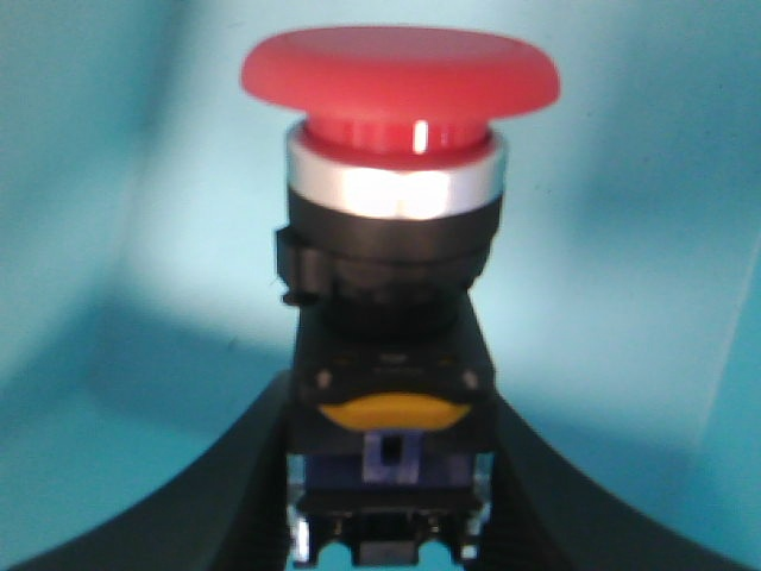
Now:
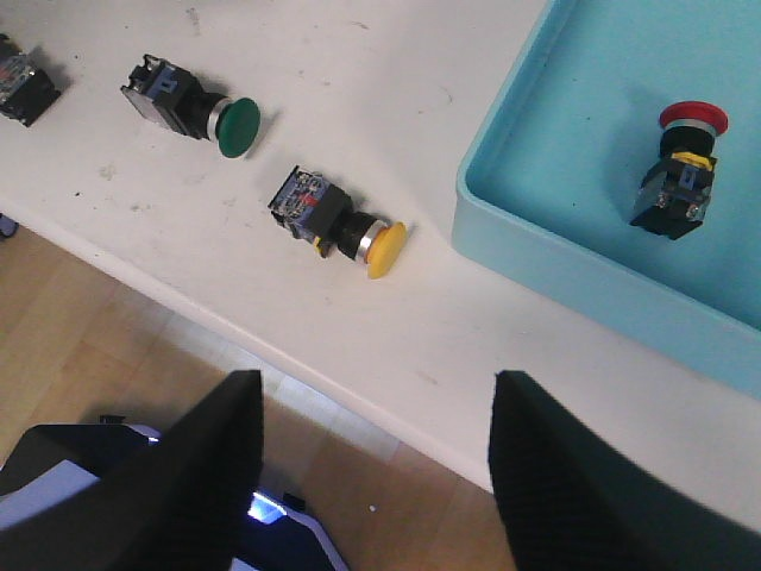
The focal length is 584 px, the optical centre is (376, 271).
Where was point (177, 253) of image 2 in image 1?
out of view
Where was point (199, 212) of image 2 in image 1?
out of view
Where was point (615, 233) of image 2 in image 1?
hidden
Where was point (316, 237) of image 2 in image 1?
out of view
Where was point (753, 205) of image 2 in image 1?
[575, 205]
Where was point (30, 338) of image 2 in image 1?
out of view
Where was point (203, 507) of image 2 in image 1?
on the gripper
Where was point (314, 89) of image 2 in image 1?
out of view
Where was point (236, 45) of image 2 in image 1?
out of view
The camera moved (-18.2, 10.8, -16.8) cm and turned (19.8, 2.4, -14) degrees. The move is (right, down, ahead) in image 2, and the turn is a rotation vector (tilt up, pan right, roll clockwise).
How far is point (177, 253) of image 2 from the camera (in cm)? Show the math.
Match in image 1: out of view, so can't triangulate
Estimated depth ≈ 36.5 cm
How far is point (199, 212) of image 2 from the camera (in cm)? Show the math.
Match in image 1: out of view, so can't triangulate
Estimated depth ≈ 37.2 cm
